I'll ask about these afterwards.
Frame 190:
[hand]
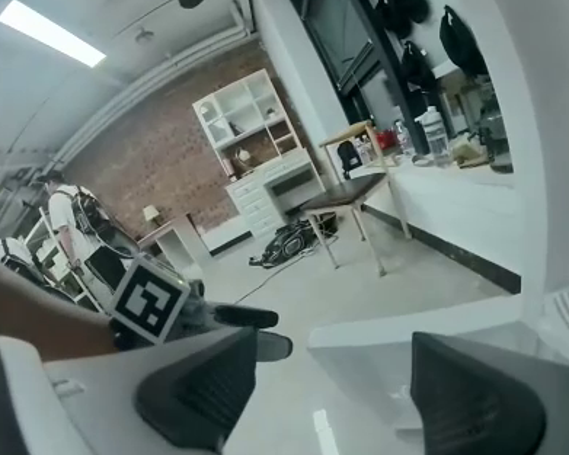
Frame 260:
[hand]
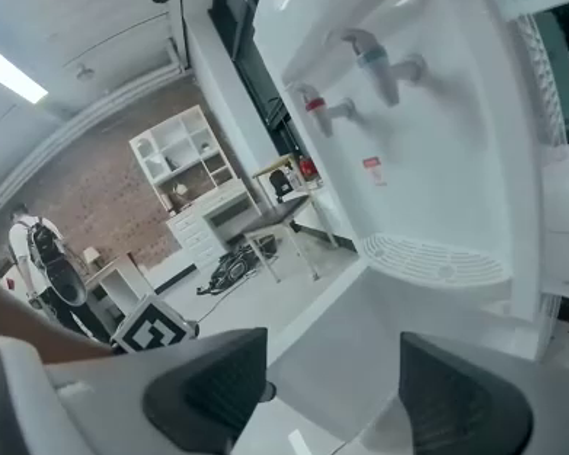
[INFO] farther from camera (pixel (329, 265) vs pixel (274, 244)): pixel (274, 244)
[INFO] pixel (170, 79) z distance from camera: 2.76 m
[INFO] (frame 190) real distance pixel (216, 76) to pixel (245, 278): 2.73 m
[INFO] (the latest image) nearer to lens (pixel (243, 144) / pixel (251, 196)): pixel (243, 144)
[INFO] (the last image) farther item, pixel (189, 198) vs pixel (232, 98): pixel (189, 198)
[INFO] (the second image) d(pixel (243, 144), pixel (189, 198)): 1.21 m
